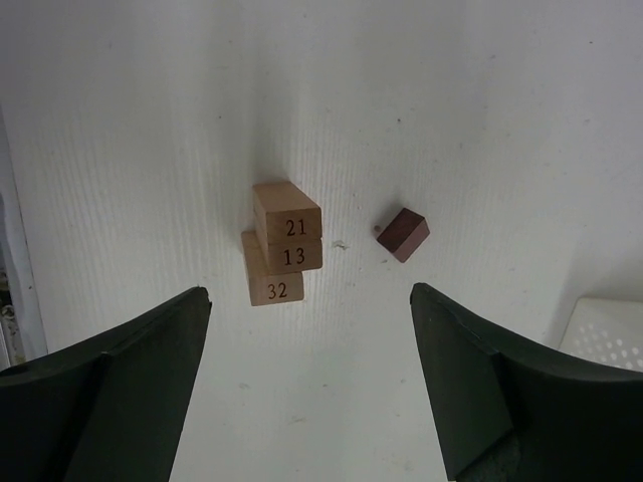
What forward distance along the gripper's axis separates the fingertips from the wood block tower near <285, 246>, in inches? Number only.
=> 1.2
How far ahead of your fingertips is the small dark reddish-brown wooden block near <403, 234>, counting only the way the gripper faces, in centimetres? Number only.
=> 8.4
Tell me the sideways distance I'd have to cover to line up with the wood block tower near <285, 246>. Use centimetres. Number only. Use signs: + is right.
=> -1.1
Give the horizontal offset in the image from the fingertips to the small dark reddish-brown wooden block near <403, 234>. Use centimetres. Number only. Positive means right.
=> 5.6
